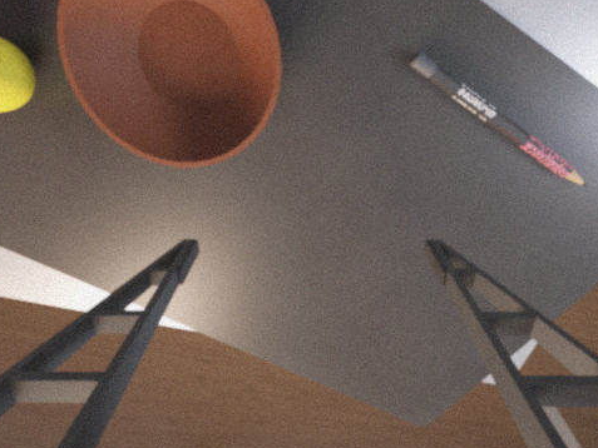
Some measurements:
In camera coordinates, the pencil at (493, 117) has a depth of 20.5 centimeters.
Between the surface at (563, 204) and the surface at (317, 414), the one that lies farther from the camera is the surface at (317, 414).
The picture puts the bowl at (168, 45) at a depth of 20.0 centimeters.
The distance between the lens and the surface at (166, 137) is 21.1 centimeters.
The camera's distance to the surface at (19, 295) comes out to 29.9 centimeters.
